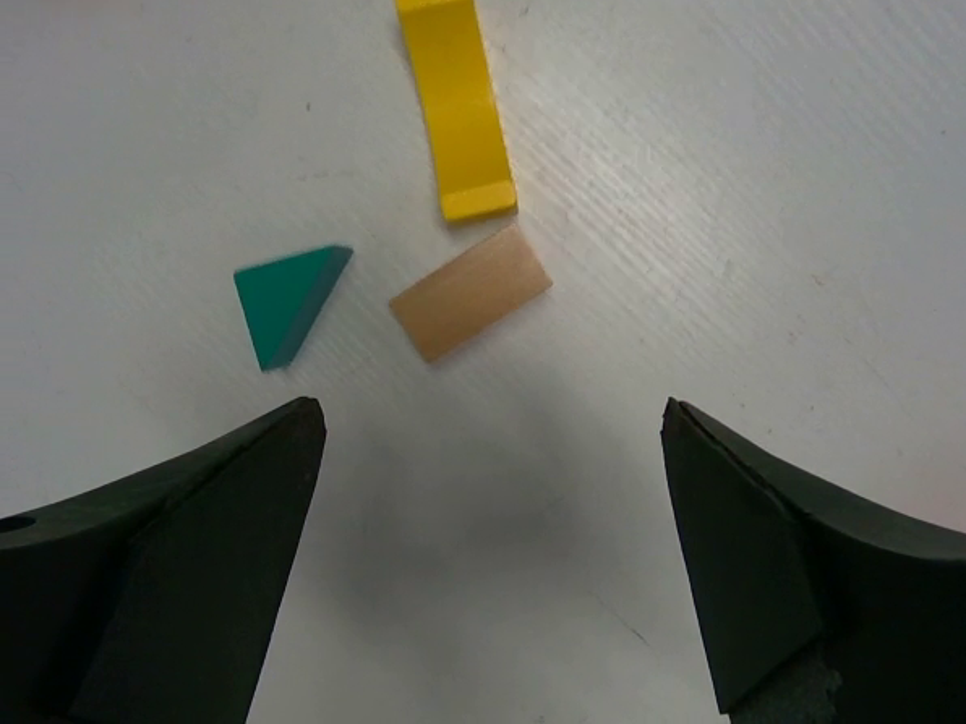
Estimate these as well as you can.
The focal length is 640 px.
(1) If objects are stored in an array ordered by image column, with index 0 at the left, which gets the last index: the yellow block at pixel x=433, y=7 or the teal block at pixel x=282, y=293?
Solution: the yellow block
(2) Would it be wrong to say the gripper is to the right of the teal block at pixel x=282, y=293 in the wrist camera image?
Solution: no
